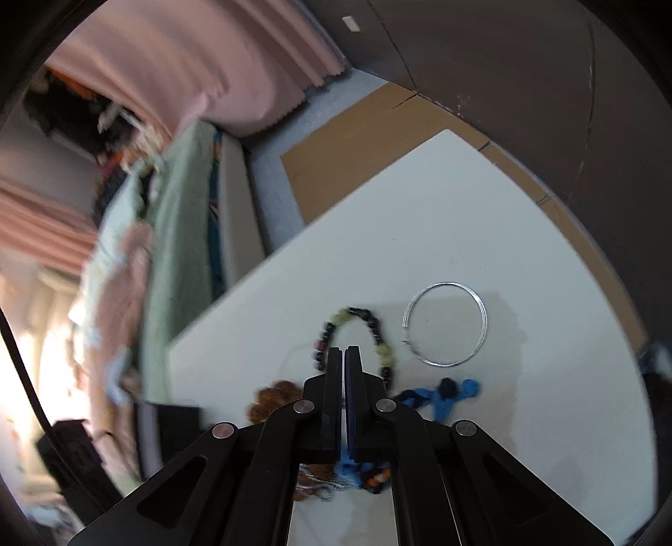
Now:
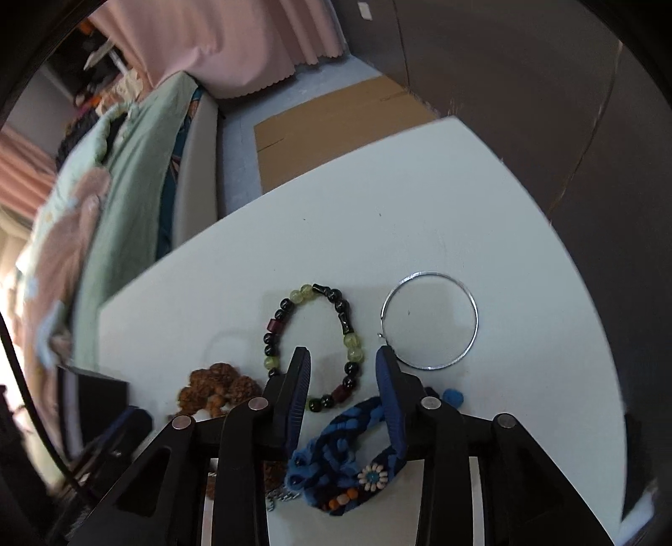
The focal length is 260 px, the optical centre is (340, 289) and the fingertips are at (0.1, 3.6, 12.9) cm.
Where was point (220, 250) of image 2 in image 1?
[270, 286]
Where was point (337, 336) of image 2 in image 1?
[372, 347]
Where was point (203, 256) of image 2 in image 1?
[257, 293]
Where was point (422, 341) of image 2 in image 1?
[440, 343]
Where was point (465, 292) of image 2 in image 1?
[475, 296]
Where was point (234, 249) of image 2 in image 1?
[282, 284]
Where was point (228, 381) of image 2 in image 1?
[288, 394]
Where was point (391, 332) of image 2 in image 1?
[415, 338]
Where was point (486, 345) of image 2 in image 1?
[499, 341]
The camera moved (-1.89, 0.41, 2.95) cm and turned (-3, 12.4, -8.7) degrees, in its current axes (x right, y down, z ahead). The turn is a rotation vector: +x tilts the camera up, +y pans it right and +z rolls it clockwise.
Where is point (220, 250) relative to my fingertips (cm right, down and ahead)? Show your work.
In image 1: (270, 286)
Lens distortion: too large to triangulate
Estimated depth ≈ 18.3 cm
Right of the camera ≈ -9.2 cm
Down from the camera ≈ -3.0 cm
Offset = (right, down, depth) - fingertips = (-9.2, -3.0, 18.3) - (0.1, 3.6, 12.9) = (-9.3, -6.6, 5.4) cm
Between the fingers? no
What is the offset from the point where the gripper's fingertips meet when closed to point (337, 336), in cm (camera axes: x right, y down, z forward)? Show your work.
In image 1: (372, 347)
Lens distortion: small
Without the rotation = (372, 347) rotated by (3, -12.4, 8.7) degrees = (308, 333)
Parallax in x = 308 - 337 = -29 px
Pixels from centre = 308 - 340 = -32 px
Depth = (focal length × move right - pixels from centre × move ahead) / parallax = (260 × (-1.89) - (-32) × 2.95) / (-29) = (-491.4 - (-94.4)) / (-29) = -397 / (-29) = 13.7 cm
Right of the camera = (x - centre x) × depth / focal length = (337 - 340) × 13.7 / 260 = -0.2 cm
Down from the camera = (y - centre y) × depth / focal length = (336 - 289) × 13.7 / 260 = 2.5 cm
Offset = (right, down, depth) - fingertips = (-0.2, 2.5, 13.7) - (0.1, 3.6, 12.9) = (-0.3, -1.1, 0.8) cm
Between the fingers? maybe
